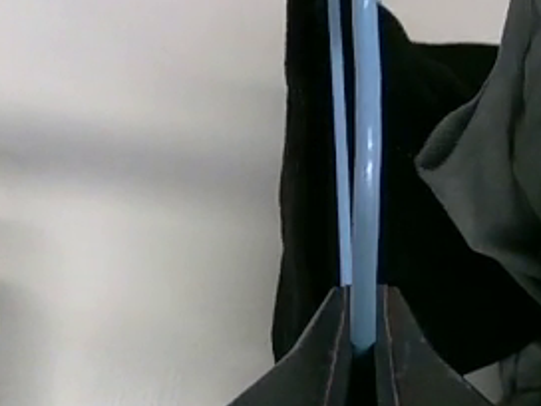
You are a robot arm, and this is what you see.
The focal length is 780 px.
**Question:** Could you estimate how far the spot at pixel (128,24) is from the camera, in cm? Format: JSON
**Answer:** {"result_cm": 60.2}

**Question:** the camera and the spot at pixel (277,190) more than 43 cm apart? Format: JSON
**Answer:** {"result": true}

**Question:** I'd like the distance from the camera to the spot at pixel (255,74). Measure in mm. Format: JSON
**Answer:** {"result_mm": 594}

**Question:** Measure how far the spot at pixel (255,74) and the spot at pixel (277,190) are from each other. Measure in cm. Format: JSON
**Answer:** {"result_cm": 9.4}

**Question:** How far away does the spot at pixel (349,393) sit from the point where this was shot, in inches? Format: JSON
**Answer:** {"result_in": 3.9}

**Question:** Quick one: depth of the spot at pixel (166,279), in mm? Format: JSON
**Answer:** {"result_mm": 541}

